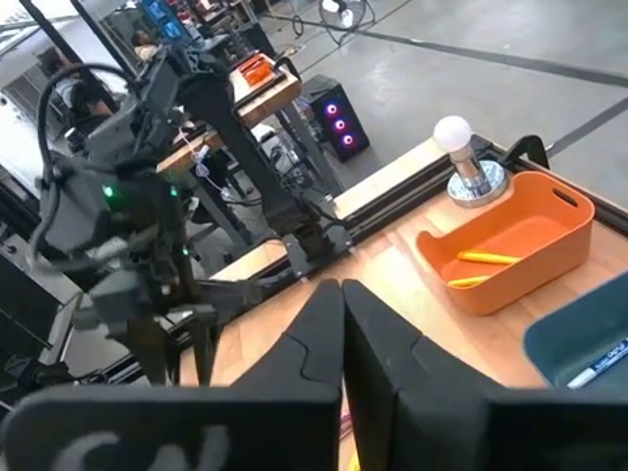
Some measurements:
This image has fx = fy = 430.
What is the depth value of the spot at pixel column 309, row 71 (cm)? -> 475.8
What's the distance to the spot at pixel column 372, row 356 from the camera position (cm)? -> 7.5
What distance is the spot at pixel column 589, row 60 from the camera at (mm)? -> 2467
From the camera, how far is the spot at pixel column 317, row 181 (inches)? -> 98.7
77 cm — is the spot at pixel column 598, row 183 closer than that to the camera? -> no
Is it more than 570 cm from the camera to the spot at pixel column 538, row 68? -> no
